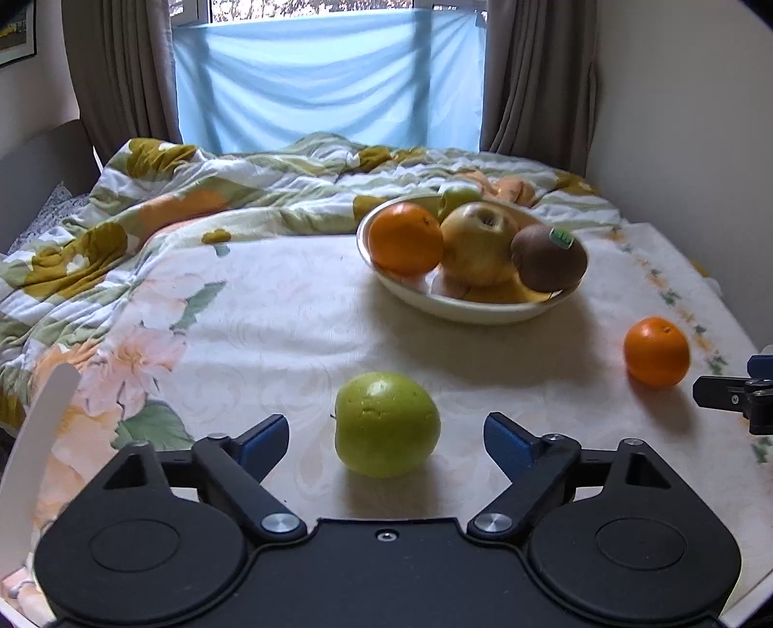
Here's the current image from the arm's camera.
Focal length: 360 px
[request] If the gripper picked up the cream bowl at <464, 309>, would it bring it closer to the camera or farther from the camera to place it at the green apple?
1: closer
2: farther
[reply] 1
[request] Is the green apple narrow enough for a parallel gripper with a 3 centimeters stroke?
1: Yes
2: No
[reply] 2
[request] The green apple won't move. To reach it, does the cream bowl at <464, 309> go up or down in the image?
1: down
2: up
[reply] 1
